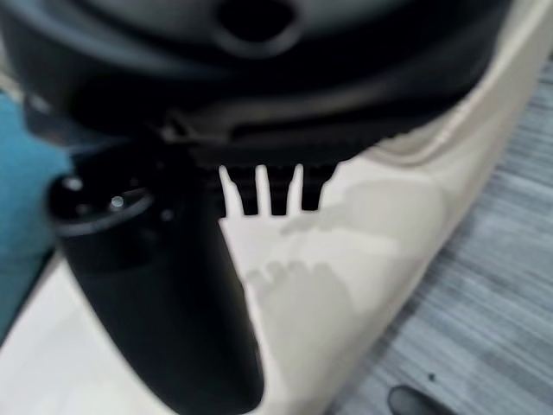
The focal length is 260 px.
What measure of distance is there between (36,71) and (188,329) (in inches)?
2.29

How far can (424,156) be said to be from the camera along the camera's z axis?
0.694 ft

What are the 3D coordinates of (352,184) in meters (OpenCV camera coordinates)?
(0.071, -0.030, 0.242)

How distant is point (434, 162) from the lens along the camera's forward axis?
211 mm

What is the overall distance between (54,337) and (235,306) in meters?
0.391

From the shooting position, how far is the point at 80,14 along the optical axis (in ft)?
0.123

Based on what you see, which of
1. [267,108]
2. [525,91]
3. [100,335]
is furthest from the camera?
[100,335]

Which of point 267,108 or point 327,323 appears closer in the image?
point 267,108

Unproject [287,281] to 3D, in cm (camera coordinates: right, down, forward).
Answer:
(1.1, 5.9, 23.8)

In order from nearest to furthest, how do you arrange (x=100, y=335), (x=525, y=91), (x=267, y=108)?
(x=267, y=108) < (x=525, y=91) < (x=100, y=335)

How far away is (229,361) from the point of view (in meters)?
0.075

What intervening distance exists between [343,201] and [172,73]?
0.213m

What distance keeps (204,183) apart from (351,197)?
19.3 cm

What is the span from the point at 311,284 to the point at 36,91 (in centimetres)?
21.2

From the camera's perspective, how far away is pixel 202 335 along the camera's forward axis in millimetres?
66

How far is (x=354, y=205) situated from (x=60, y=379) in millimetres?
396

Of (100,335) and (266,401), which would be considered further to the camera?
(100,335)

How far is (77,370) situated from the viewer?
0.304 meters

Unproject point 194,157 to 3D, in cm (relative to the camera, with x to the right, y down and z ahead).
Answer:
(-2.0, -1.4, 6.3)

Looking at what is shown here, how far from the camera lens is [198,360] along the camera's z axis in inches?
2.68

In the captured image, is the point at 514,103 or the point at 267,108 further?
the point at 514,103

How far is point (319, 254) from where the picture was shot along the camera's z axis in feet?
0.764

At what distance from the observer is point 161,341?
2.43 inches
